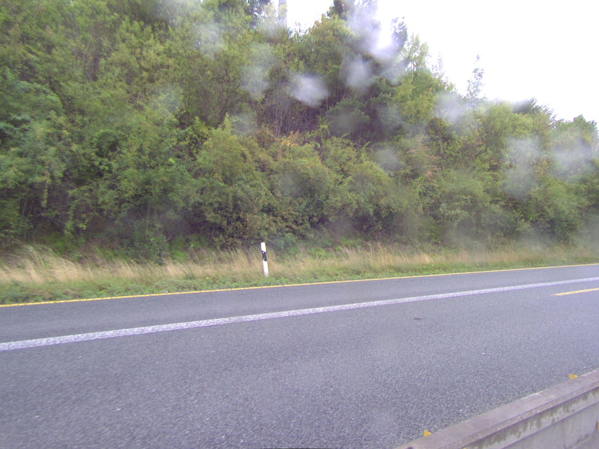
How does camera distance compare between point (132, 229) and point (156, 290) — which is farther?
point (132, 229)

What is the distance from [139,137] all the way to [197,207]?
2856mm

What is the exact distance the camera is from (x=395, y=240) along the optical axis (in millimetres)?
15326

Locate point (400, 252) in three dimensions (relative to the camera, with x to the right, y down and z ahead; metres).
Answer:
(4.10, 1.09, 14.99)

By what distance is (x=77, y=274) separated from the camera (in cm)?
822

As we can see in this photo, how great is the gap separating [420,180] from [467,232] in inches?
157

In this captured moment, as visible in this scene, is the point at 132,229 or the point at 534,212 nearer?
the point at 132,229

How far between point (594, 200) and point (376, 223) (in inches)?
856

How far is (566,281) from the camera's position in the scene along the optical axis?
1036 cm

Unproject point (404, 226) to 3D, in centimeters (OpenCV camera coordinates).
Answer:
(499, 11, 1747)

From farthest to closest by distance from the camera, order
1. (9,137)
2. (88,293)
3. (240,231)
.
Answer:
(240,231) > (9,137) > (88,293)

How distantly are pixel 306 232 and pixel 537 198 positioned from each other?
56.0 feet

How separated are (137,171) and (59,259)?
3008mm

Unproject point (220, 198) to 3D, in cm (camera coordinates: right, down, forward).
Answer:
(-258, -81, 1201)

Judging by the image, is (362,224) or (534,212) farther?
(534,212)

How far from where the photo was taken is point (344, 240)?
599 inches

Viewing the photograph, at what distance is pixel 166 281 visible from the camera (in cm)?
843

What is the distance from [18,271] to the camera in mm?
8268

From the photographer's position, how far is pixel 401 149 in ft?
62.6

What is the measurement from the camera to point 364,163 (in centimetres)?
1663

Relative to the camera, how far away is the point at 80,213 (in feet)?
34.2

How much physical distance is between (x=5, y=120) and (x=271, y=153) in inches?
364

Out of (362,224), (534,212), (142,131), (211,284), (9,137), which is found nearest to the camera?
(211,284)
